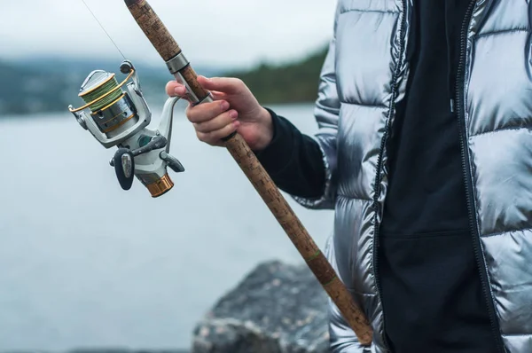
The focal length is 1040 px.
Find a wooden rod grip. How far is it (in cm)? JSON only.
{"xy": [300, 238], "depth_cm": 110.7}
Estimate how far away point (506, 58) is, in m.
0.942
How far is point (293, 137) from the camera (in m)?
1.119
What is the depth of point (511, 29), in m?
0.947
